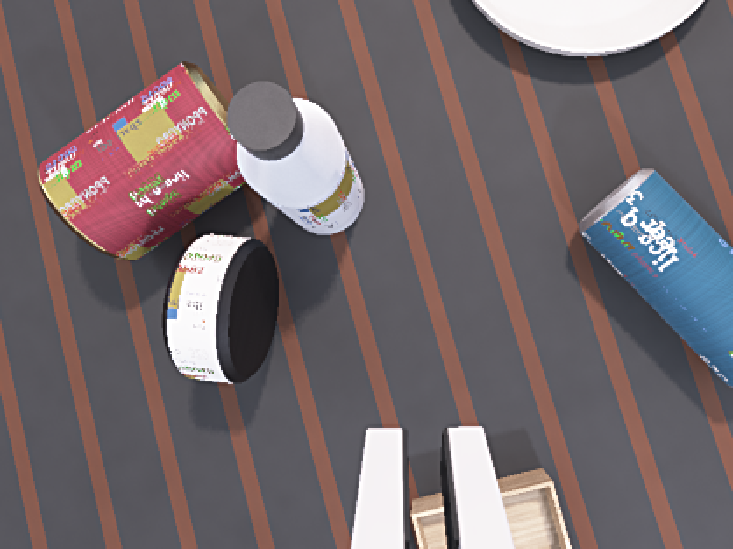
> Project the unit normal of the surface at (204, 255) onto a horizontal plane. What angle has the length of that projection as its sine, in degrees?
40
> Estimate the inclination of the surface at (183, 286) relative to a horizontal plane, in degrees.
12
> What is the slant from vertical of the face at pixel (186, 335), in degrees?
68
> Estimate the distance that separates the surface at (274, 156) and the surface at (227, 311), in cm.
8
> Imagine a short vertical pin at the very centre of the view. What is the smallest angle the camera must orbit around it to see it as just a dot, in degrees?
10
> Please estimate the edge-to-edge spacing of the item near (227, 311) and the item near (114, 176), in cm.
2
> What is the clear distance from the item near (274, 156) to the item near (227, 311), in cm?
2
